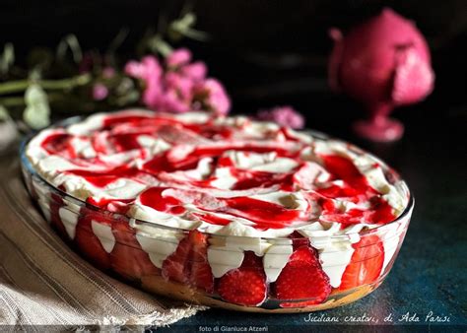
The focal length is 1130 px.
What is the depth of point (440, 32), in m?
1.201
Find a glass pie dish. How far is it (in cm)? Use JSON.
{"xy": [216, 253], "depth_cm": 73.4}
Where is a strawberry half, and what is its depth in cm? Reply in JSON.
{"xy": [302, 280], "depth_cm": 74.2}
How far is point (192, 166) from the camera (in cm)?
88.5
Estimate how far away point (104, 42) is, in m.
1.185
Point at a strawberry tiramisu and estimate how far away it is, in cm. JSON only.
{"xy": [221, 208], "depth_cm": 80.1}
